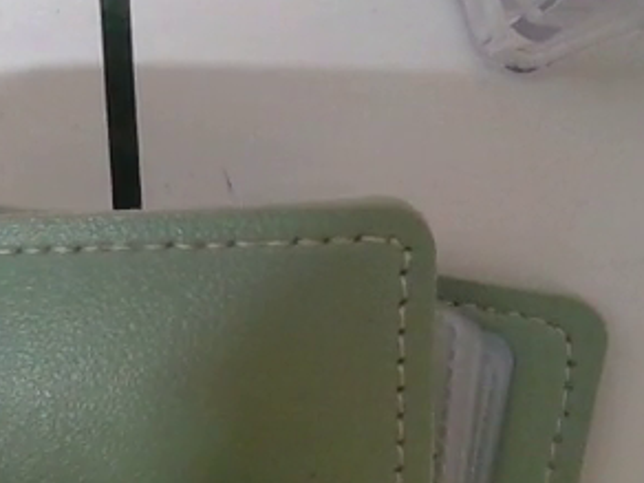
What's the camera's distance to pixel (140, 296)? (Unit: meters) 0.082
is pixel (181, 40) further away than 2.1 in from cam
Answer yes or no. Yes
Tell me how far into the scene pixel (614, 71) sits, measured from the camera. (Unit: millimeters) 92
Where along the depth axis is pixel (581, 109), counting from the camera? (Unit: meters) 0.093
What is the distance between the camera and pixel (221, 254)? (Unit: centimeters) 8.1
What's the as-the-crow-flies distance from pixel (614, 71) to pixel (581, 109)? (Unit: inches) 0.2
